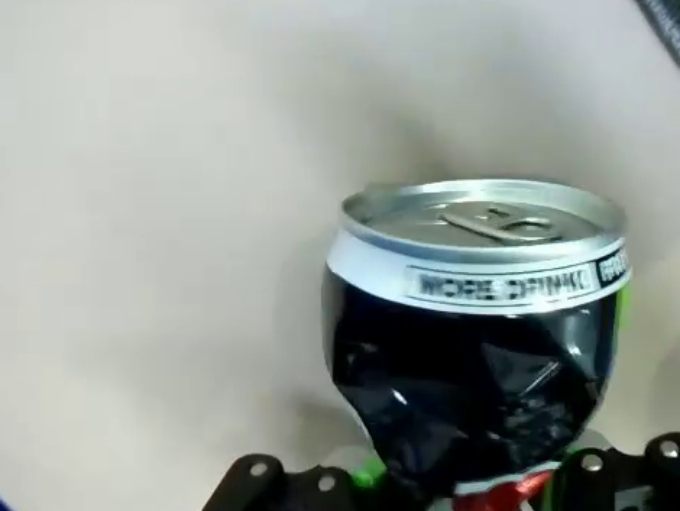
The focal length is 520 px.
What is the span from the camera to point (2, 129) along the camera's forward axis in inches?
5.55

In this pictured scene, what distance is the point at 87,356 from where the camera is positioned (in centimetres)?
17.1

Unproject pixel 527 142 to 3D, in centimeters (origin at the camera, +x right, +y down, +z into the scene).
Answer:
(4.8, -2.9, 12.6)

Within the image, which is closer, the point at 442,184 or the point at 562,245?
the point at 562,245

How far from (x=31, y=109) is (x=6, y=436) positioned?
0.505 feet

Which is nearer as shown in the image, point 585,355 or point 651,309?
point 585,355

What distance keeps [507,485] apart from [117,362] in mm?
134

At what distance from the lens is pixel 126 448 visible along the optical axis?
0.615 feet

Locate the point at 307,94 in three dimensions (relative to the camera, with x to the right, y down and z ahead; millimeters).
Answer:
(-9, -41, 128)

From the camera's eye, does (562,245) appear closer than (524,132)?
Yes

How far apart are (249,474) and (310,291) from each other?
2.25 inches

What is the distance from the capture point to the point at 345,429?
0.556ft

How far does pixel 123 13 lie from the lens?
0.407 feet

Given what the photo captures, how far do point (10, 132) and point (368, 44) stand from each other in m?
0.11

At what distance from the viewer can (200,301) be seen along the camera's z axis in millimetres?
156

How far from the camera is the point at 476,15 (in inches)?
4.54

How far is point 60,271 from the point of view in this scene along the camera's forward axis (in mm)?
158

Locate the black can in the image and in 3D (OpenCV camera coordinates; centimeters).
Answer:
(476, 333), at (2.2, 1.3, 8.3)
